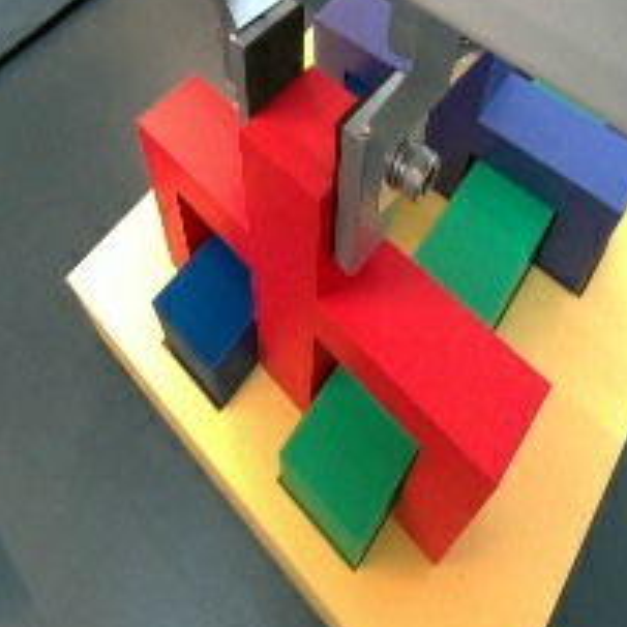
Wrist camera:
**Question:** How far does the point at (82, 339) lie from the point of view of this shot?
1) 0.469 m
2) 0.283 m
**Answer:** 2

**Question:** Need to know the nearer one: the point at (60, 128) or the point at (333, 529).
1) the point at (60, 128)
2) the point at (333, 529)
**Answer:** 2

**Question:** What's the distance from my viewpoint to the point at (209, 240)?
1) 0.134 m
2) 0.086 m
3) 0.208 m
**Answer:** 3

**Question:** Is the distance from the camera to the point at (426, 370) greater than the distance to the point at (330, 566)?
1) No
2) Yes
**Answer:** 1

**Question:** I'd like the distance from the camera to the point at (426, 563).
1) 0.183 m
2) 0.263 m
**Answer:** 1

**Question:** Roughly how far is the point at (330, 566) from the point at (426, 563) in the actual scene?
1) 0.008 m
2) 0.036 m
3) 0.017 m
4) 0.004 m
**Answer:** 2

